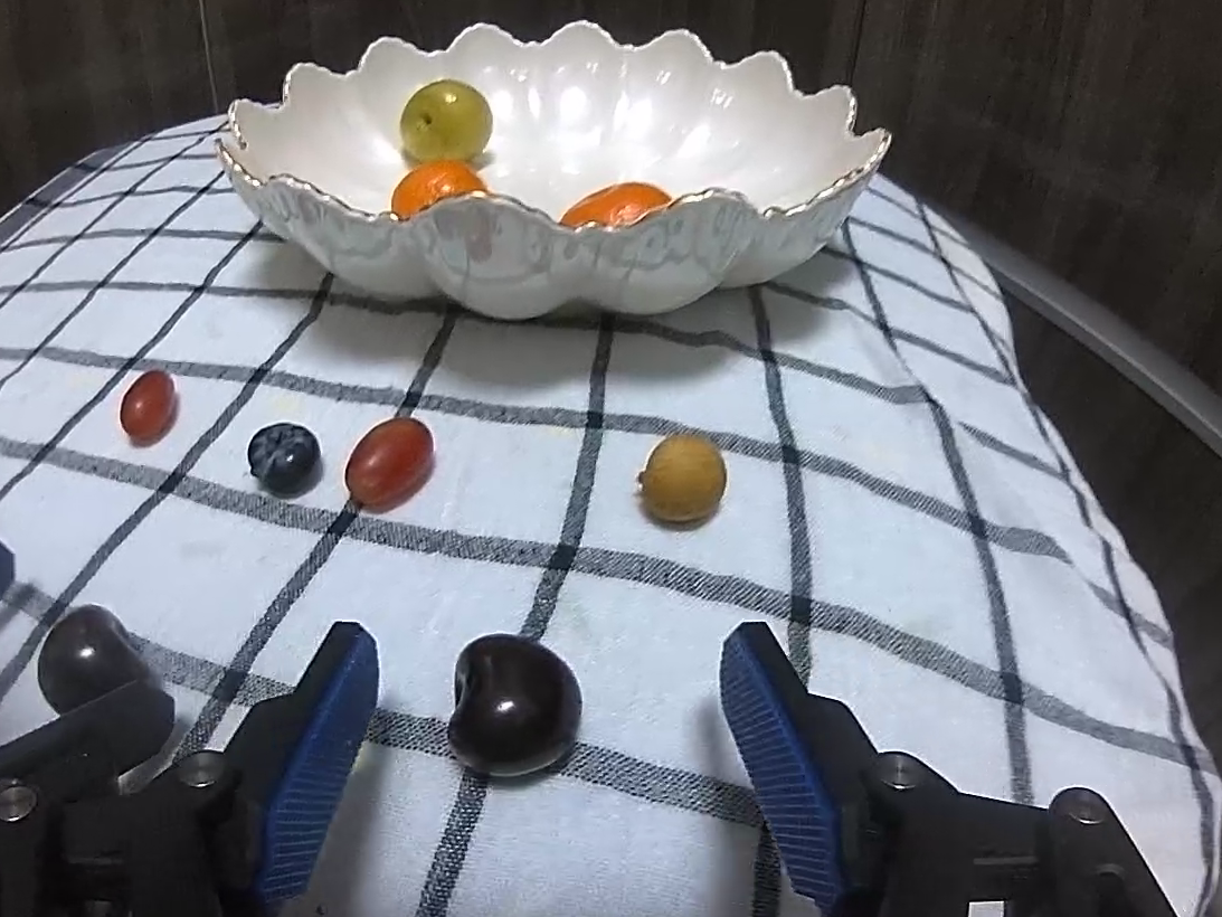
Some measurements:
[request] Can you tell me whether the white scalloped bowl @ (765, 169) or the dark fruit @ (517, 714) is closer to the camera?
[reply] dark fruit
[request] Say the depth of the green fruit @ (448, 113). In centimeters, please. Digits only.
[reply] 31
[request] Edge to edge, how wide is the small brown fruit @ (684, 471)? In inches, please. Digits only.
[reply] 1
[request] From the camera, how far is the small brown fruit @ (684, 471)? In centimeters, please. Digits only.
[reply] 17
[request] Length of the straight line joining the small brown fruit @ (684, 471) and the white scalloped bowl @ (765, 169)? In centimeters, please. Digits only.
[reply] 21
